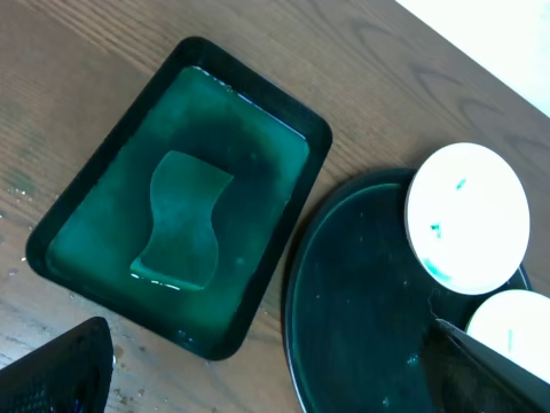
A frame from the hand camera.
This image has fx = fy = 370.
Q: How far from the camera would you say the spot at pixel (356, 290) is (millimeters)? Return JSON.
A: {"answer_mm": 407}
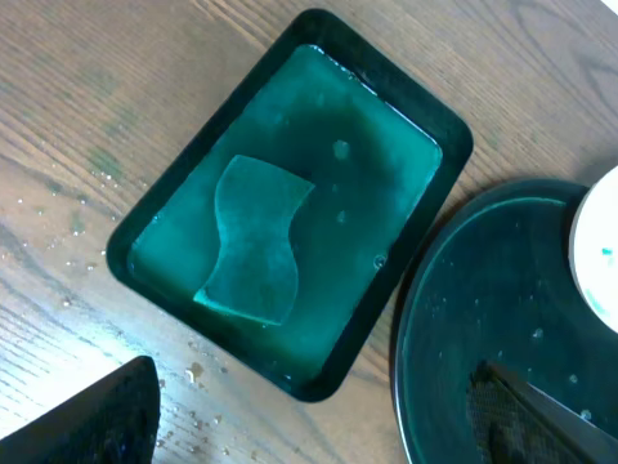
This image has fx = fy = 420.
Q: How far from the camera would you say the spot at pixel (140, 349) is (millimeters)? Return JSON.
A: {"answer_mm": 300}
